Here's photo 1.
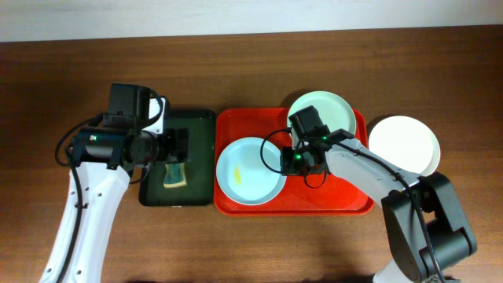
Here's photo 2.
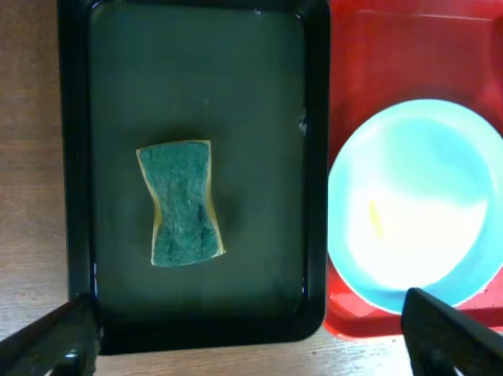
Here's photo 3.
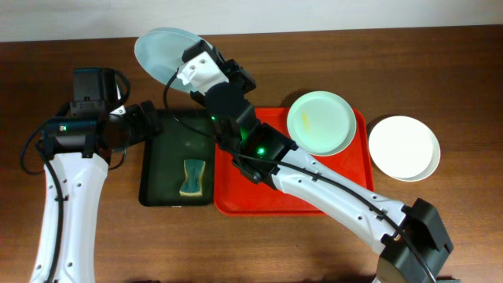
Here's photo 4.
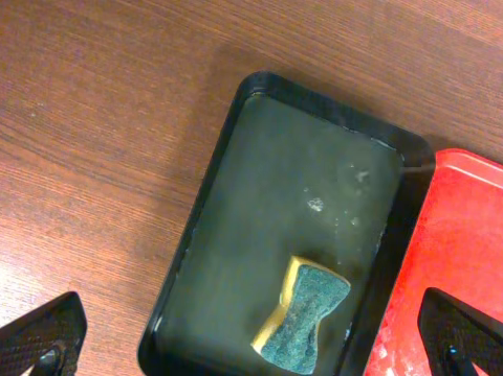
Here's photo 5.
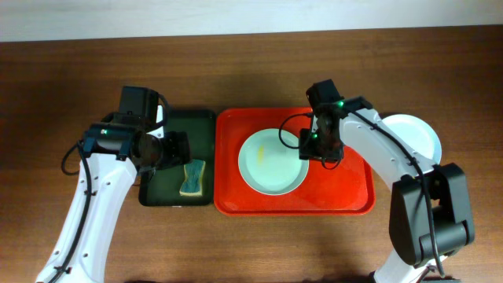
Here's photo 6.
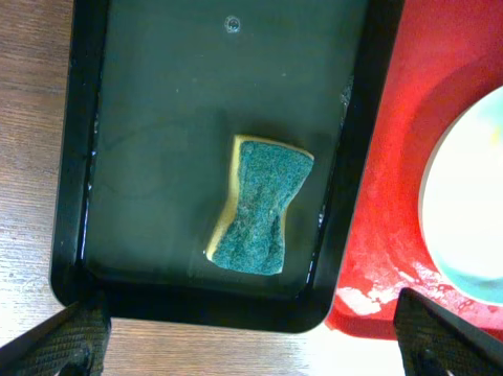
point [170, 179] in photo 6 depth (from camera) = 24.7 centimetres
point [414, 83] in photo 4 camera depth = 34.9 centimetres
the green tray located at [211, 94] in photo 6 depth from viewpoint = 24.0 centimetres
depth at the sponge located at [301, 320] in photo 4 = 29.5 centimetres
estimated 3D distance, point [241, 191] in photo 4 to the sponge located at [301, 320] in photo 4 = 12.6 centimetres
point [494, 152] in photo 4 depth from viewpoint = 35.5 centimetres
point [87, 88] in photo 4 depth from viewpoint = 31.2 centimetres
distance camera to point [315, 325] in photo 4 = 30.0 centimetres
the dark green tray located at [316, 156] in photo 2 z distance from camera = 27.2 centimetres
